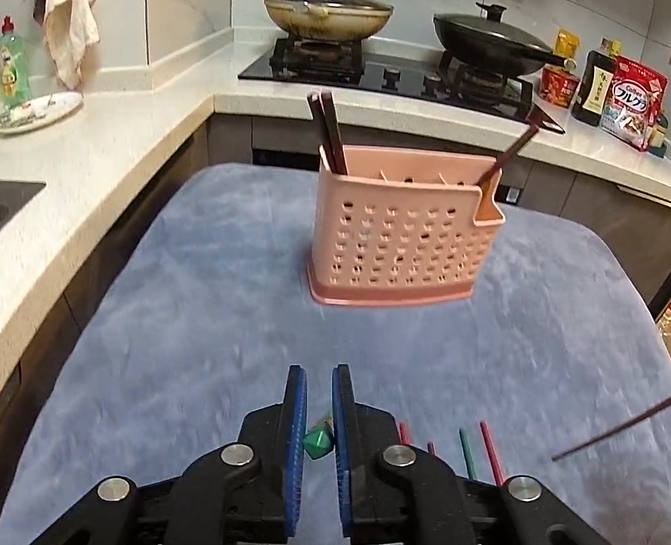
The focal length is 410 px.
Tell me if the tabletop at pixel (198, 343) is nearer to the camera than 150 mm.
No.
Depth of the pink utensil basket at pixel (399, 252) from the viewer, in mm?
About 378 mm.
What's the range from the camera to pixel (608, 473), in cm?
About 28.9 cm.
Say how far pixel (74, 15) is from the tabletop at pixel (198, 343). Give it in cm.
About 71.5 cm.
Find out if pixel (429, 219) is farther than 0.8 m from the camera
No.
